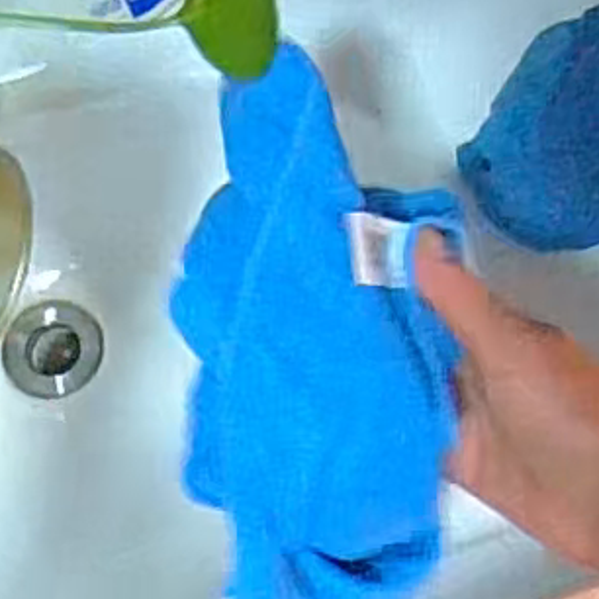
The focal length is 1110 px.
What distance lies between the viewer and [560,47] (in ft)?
1.921

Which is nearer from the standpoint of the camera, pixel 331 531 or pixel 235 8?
pixel 235 8

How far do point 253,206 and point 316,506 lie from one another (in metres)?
0.114

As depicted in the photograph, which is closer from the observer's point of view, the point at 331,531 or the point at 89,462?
the point at 331,531

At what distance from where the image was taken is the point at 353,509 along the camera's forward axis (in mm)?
413

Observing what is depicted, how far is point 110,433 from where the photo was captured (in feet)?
2.375

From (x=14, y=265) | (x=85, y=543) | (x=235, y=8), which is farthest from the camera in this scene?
(x=85, y=543)

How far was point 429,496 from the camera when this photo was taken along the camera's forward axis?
0.411 m

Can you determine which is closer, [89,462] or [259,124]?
[259,124]

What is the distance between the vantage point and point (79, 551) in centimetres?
69.9

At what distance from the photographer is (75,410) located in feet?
2.378

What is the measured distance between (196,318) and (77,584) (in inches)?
12.95

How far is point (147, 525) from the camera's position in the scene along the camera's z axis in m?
0.708

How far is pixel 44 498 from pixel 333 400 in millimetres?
360

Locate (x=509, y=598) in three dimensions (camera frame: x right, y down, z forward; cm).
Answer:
(10.1, 14.3, 52.1)

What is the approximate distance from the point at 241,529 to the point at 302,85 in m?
0.166

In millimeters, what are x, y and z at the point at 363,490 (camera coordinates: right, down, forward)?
(24, 71, 410)

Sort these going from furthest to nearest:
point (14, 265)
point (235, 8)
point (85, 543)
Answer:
point (85, 543) → point (14, 265) → point (235, 8)

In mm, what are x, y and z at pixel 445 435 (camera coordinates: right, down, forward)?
(53, 50, 400)

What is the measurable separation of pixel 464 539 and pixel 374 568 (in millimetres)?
116

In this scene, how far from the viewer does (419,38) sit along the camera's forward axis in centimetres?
62.3

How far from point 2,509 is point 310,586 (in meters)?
0.337

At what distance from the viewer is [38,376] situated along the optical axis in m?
0.723
